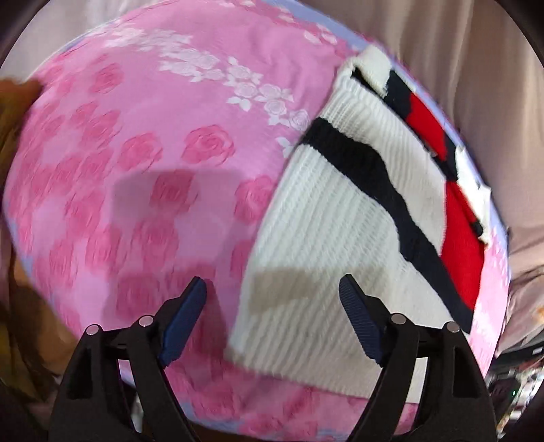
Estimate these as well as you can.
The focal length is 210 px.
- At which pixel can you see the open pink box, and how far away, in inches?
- No open pink box in this image.
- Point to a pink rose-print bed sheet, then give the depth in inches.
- (152, 152), 4.9 inches
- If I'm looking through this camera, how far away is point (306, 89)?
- 7.5 inches.
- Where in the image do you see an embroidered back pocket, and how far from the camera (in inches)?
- Embroidered back pocket not found.
